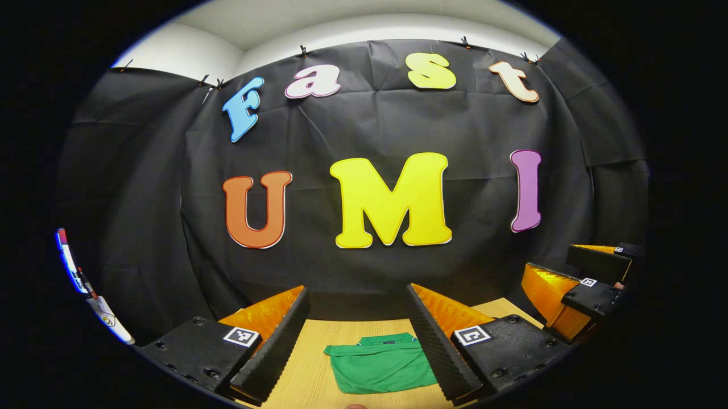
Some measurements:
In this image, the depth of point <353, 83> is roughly 0.454 m.
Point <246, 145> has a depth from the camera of 0.492 m.
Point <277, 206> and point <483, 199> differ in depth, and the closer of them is point <483, 199>.
